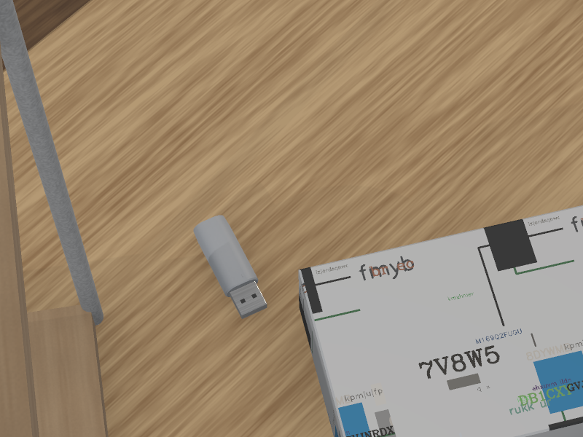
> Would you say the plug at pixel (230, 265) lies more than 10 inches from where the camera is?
yes
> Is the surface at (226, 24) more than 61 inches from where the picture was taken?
no
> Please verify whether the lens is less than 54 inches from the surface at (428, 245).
yes
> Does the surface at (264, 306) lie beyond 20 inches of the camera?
yes
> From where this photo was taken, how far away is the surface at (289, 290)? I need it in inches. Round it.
28 inches
